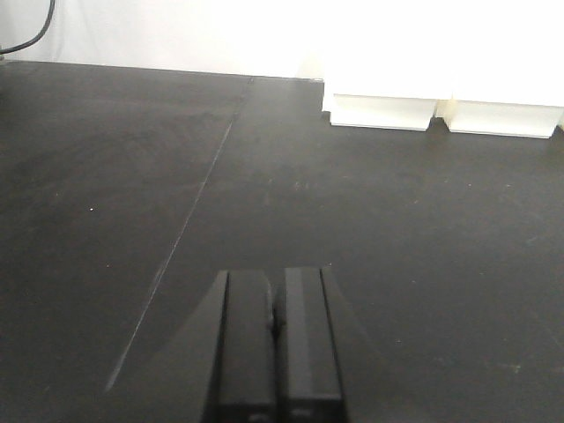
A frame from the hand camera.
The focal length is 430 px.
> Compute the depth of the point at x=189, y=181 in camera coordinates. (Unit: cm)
Around 45.7 centimetres.
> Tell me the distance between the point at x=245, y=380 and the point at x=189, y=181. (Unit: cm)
About 39.3 centimetres.
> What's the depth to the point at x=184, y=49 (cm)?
77.4 centimetres from the camera.
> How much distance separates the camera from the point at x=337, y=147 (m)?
It's 0.536 metres away.
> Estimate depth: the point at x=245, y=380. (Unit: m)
That's 0.076 metres.
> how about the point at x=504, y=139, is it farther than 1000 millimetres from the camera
no
